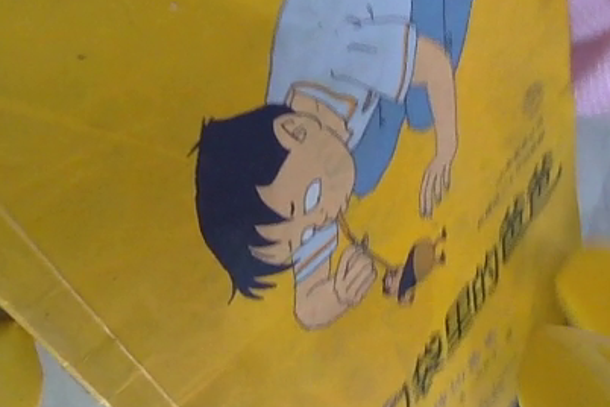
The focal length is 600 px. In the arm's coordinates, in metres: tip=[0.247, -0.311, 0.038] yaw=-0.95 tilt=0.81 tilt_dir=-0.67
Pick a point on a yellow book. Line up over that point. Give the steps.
Yellow book: pixel (210, 76)
Spot straight below the gripper: (228, 322)
Gap right in the image ~ -0.002 m
Gap up in the image ~ 0.042 m
Image right, in the arm's axes = (cos(yaw), sin(yaw)) = (cos(-0.95), sin(-0.95)) = (0.582, -0.813)
Image up, in the arm's axes = (-sin(yaw), cos(yaw)) = (0.813, 0.582)
Move = gap right * image right + gap up * image up = -0.002 * (0.582, -0.813) + 0.042 * (0.813, 0.582) = (0.033, 0.026) m
New position = tip + move = (0.247, -0.311) + (0.033, 0.026) = (0.280, -0.285) m
Length of the move = sqrt(0.033**2 + 0.026**2) = 0.042 m
Lined up before moving (within 0.02 m)? 0.042 >= 0.02, so no
